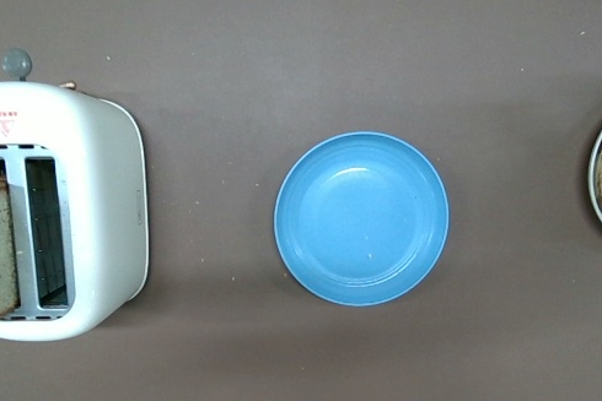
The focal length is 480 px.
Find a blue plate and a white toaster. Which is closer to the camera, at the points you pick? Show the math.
Blue plate: pixel (361, 217), depth ≈ 55.3 cm
White toaster: pixel (105, 191), depth ≈ 41.5 cm
Compare the depths: 41.5 < 55.3
Closer to the camera: white toaster
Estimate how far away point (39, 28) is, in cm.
51.5
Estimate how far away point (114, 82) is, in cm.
52.7
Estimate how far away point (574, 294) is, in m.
0.58
